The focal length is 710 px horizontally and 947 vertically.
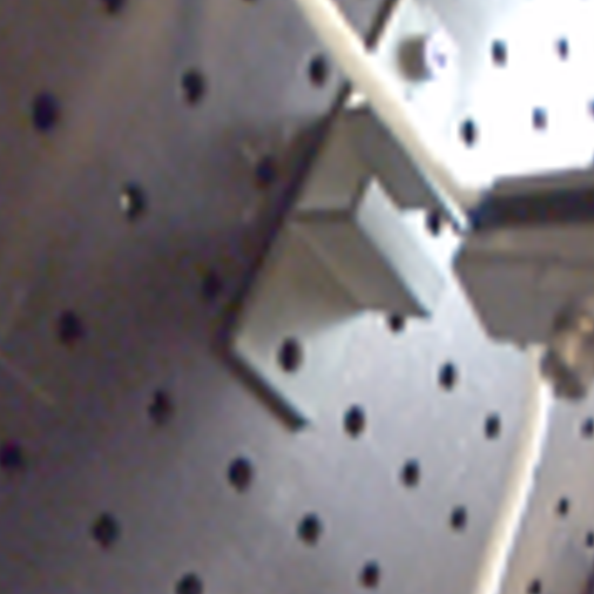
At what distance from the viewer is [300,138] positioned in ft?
0.570

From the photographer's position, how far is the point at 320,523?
18.3 centimetres

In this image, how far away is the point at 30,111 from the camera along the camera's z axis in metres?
0.139

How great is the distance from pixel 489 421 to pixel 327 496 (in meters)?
0.067

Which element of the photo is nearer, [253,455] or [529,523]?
[253,455]

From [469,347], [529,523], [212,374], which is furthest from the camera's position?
[529,523]

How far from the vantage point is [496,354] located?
8.49 inches

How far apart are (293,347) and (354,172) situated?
37mm

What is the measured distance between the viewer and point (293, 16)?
0.171 m

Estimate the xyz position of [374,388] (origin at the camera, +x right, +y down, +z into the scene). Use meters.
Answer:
(0.021, 0.018, 0.190)

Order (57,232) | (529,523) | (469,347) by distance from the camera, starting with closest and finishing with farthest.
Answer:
1. (57,232)
2. (469,347)
3. (529,523)

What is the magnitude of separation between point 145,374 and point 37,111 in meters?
0.050

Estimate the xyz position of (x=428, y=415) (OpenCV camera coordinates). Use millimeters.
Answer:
(38, 26, 201)

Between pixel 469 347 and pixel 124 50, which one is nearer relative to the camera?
pixel 124 50

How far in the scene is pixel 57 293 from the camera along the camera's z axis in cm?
14.3

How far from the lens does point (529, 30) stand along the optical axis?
0.219 metres

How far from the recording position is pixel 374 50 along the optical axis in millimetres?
181

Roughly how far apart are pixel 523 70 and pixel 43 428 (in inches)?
6.52

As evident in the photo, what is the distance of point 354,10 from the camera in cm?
18.1

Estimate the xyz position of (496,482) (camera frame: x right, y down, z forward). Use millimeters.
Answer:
(63, 45, 219)

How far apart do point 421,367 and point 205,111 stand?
83 mm

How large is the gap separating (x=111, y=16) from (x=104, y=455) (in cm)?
7.2

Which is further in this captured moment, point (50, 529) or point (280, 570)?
point (280, 570)
